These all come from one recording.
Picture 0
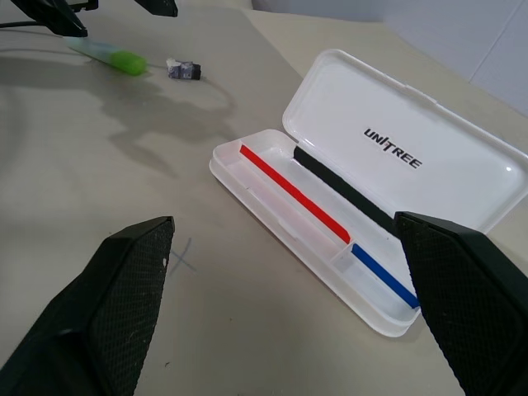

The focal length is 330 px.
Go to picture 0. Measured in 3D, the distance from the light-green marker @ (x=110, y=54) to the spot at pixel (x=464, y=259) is 37.7 centimeters.
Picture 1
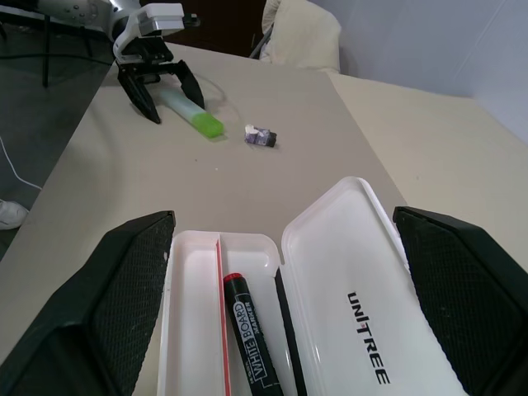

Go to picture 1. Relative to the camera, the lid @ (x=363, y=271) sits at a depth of 19.0 centimeters.
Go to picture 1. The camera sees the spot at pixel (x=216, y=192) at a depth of 30.8 centimeters.
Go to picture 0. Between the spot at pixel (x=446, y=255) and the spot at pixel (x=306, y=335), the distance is 13.8 centimeters.
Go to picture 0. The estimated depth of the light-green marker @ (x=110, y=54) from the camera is 34.0 centimeters.
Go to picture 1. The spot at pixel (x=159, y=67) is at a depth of 39.3 centimeters.
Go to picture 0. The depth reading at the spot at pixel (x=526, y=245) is 28.6 centimeters.
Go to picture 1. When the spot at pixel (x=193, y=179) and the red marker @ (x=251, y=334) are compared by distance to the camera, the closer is the red marker @ (x=251, y=334).
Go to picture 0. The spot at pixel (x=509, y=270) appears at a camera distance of 6.4 centimeters.
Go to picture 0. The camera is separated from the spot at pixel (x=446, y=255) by 7.5 centimeters.
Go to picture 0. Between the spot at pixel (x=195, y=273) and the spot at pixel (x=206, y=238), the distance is 2.8 centimeters.
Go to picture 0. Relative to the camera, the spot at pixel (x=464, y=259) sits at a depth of 6.9 centimeters.
